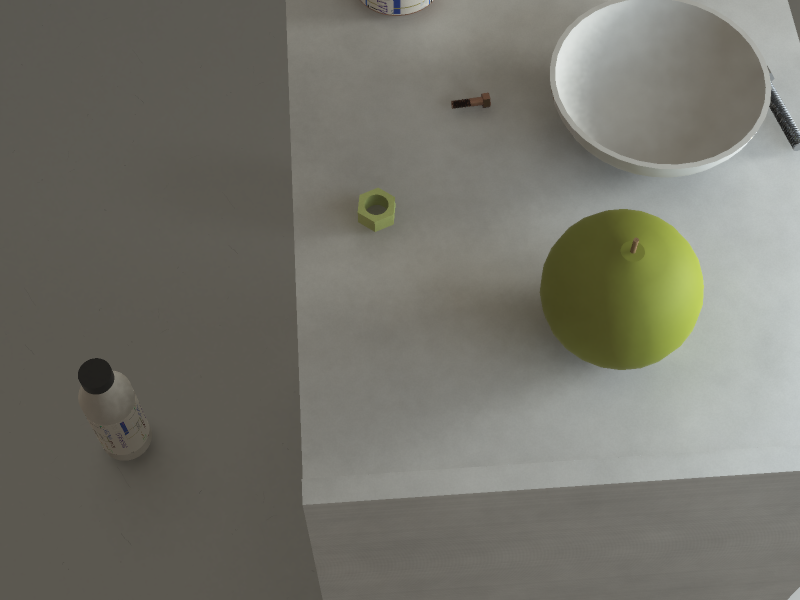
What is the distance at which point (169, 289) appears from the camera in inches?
52.62

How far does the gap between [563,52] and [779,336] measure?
0.20 m

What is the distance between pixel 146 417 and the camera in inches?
49.85

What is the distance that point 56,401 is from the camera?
1.27m

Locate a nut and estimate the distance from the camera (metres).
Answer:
[372,200], 0.683 metres

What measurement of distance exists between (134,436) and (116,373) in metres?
0.08

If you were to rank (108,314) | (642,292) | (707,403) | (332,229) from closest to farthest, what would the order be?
(642,292) < (707,403) < (332,229) < (108,314)

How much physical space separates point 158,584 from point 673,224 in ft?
2.29

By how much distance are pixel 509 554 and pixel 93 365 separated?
21.71 inches

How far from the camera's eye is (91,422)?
3.845 feet

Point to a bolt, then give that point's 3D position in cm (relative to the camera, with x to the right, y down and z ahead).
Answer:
(473, 102), at (4.2, -11.2, 71.4)

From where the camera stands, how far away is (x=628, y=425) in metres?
0.62

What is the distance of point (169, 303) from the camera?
1.33 m

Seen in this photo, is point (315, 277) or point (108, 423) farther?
point (108, 423)

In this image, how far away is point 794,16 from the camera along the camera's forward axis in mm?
1513

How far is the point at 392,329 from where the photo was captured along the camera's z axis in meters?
0.65

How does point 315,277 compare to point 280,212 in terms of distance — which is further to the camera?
point 280,212

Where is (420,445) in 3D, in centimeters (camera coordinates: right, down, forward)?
(1.0, 7.1, 62.0)

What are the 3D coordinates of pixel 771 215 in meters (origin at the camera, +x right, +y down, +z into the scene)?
(0.201, -0.046, 0.684)
